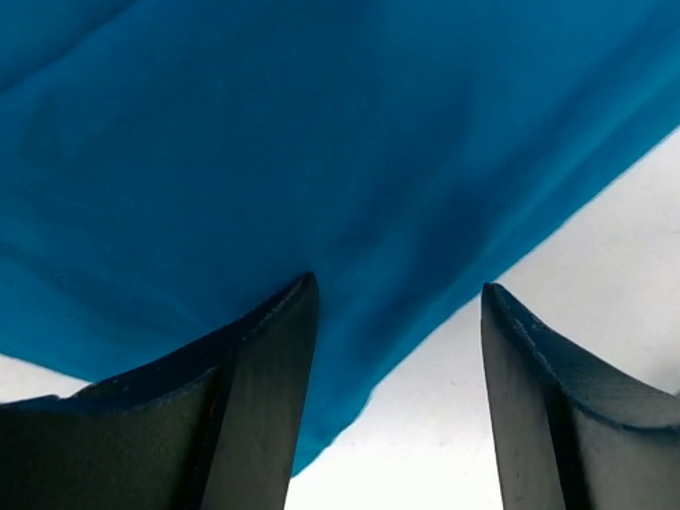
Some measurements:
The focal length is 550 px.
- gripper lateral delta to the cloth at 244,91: left: 33 millimetres
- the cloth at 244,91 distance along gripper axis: 17 millimetres
